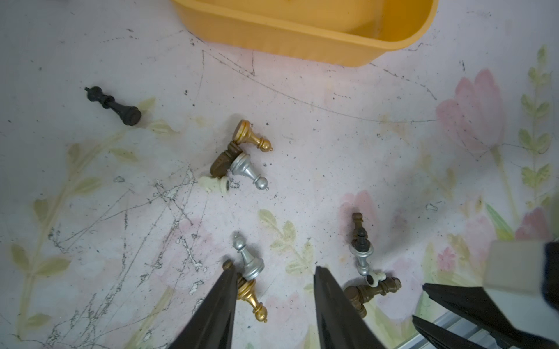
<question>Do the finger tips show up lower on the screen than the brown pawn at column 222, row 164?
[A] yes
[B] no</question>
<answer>[A]</answer>
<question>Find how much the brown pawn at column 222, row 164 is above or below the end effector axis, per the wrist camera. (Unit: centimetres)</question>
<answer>Up 0.6 cm</answer>
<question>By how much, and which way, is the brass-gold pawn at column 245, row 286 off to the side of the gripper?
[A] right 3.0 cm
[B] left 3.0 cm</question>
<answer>[B]</answer>
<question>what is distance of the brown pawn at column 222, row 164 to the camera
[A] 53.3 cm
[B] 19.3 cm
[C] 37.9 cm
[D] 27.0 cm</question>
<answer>[B]</answer>
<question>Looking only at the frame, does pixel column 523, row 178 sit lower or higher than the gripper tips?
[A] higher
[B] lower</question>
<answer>[A]</answer>
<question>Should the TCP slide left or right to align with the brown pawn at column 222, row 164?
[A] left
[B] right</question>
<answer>[A]</answer>
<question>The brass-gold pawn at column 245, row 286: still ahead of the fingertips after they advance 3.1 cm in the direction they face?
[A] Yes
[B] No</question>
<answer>[A]</answer>
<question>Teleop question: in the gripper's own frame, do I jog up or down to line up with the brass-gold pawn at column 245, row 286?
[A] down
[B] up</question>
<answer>[A]</answer>
